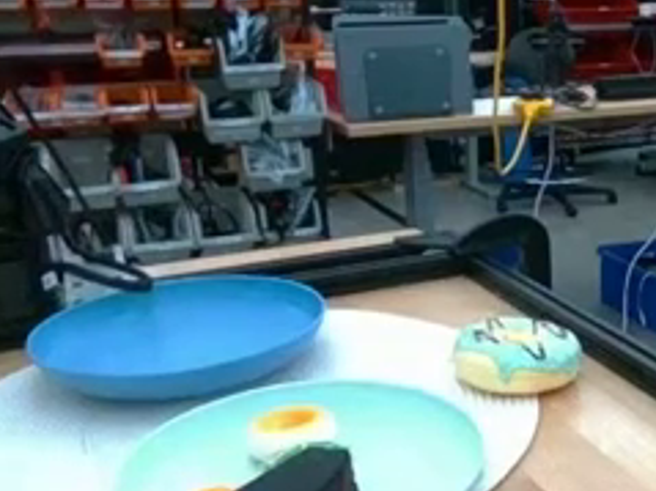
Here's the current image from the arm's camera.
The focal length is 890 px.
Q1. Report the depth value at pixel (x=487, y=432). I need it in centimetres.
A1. 49.6cm.

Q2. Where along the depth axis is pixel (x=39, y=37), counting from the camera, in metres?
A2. 2.235m.

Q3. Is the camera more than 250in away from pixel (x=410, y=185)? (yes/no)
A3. No.

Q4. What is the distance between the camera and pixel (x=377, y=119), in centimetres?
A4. 229.7cm.

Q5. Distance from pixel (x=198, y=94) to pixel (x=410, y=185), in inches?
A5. 26.1in.

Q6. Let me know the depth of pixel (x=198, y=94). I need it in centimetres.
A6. 225.1cm.

